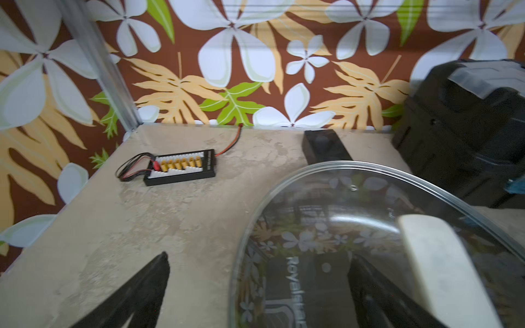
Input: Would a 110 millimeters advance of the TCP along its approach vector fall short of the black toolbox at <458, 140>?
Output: yes
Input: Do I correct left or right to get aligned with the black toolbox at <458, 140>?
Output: Should be right.
